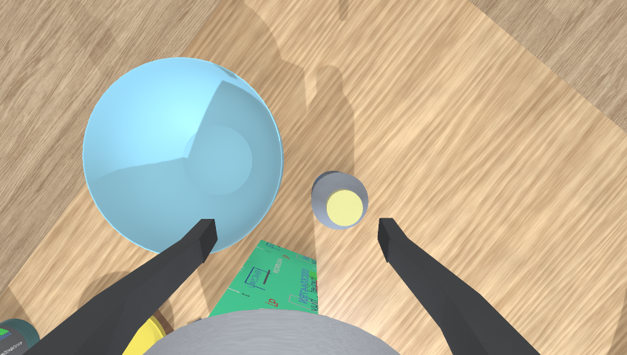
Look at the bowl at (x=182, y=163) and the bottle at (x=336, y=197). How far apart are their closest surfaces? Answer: Approx. 1.3 in
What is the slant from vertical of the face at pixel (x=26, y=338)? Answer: Approx. 1 degree
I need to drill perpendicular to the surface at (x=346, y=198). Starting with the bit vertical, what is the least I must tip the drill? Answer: Approx. 0 degrees
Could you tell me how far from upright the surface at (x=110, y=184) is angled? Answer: Approx. 7 degrees
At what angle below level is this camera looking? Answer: Approx. 87 degrees
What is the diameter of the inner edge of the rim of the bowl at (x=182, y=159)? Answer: Approx. 7.3 in
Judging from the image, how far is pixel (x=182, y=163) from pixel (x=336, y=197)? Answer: Approx. 8.8 in
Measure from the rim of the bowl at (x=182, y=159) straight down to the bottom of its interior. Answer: Approx. 3.5 in
